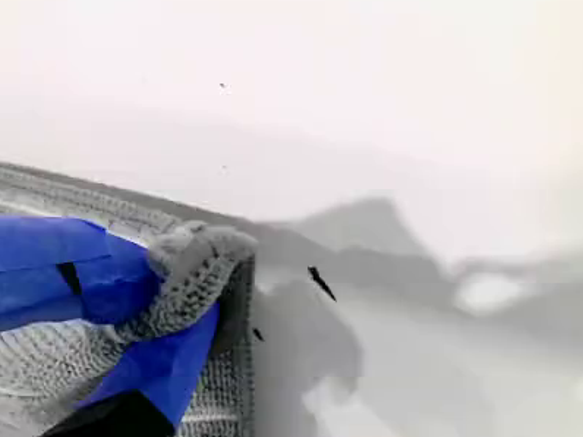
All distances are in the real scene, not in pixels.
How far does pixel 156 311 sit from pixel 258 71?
5.2 centimetres

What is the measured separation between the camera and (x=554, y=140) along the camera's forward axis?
11.7cm

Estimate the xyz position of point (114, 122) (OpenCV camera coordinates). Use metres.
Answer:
(-0.040, -0.022, 0.149)

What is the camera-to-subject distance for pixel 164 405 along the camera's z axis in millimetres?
106

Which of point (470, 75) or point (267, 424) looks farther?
point (267, 424)

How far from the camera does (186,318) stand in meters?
0.126

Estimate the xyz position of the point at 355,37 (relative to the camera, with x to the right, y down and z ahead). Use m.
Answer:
(0.012, -0.033, 0.124)

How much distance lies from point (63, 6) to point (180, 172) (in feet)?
0.144

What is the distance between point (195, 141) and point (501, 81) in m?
0.063

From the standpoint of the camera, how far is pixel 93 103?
0.149 m

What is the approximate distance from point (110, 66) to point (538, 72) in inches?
3.41

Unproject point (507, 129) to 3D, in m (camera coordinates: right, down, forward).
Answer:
(0.038, -0.016, 0.120)

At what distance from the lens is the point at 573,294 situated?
4.95 inches

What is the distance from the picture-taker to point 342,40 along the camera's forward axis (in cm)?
12.5

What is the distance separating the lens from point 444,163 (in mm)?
126

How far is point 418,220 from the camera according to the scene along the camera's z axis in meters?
0.132

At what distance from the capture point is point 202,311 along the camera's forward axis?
128 millimetres

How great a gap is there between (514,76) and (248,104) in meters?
0.051
